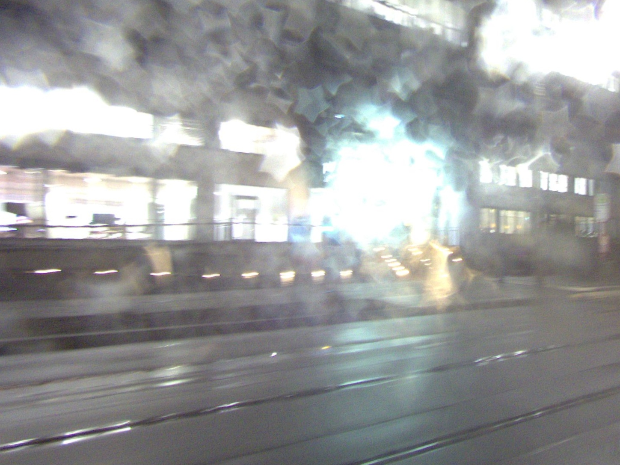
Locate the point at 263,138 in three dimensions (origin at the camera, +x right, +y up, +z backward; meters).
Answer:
(-1.23, 2.45, -11.63)

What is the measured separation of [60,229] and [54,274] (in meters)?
7.14

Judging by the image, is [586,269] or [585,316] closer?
[585,316]

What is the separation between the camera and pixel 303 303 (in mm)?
9765

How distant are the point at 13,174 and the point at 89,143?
292 cm

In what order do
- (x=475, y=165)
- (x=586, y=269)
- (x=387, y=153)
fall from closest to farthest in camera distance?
1. (x=586, y=269)
2. (x=387, y=153)
3. (x=475, y=165)

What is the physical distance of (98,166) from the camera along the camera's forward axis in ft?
61.8

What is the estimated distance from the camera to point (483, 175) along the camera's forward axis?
28.6 metres

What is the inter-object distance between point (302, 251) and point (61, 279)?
8.94 meters

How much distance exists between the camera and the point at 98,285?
38.5ft

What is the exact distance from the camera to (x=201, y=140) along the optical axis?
20.7m

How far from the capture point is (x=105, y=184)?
19.0 metres

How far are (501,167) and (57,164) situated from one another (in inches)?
1039

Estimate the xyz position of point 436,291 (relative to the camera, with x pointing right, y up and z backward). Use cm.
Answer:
(381, -171, -1229)

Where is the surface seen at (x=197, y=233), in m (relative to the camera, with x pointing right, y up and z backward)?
(-5.28, -0.05, -20.57)

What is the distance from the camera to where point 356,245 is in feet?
62.6

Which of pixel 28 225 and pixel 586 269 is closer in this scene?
pixel 28 225

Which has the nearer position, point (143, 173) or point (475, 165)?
point (143, 173)

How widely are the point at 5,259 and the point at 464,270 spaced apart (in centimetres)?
1741

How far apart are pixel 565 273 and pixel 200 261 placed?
17.7 meters

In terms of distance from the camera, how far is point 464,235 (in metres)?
27.9

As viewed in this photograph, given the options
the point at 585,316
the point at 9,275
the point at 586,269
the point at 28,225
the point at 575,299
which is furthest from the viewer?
the point at 586,269

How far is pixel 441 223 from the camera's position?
27.3m
